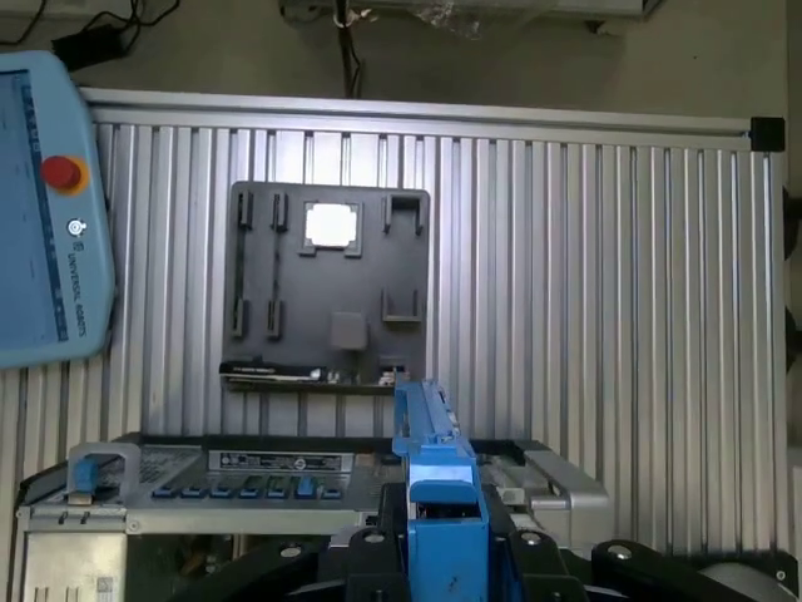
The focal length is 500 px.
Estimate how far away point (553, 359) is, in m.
0.529
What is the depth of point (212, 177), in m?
0.513
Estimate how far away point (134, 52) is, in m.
1.336
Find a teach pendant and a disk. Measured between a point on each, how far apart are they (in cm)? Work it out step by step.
Teach pendant: at (43, 213), depth: about 46.5 cm
Disk: at (272, 373), depth: about 43.0 cm
Offset across the image: about 27.2 cm
Depth offset = 46.5 - 43.0 = 3.5 cm
Distance = sqrt(offset across the image^2 + depth offset^2) = sqrt(27.2^2 + 3.5^2) = 27.4 cm
